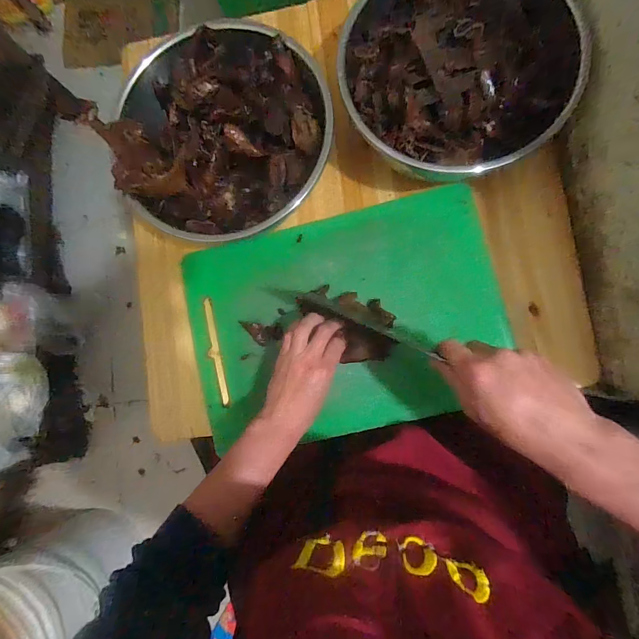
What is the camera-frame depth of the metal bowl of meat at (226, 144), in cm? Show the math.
Edges: (89, 124), (333, 124)
Real size across the line of sight ≈ 34.4 cm
Size in the image = 333 − 89 = 244 px
Focal length ≈ 350 px
Depth = focal length × real size ÷ size in the image = 350 × 34.4 ÷ 244 = 49.3 cm
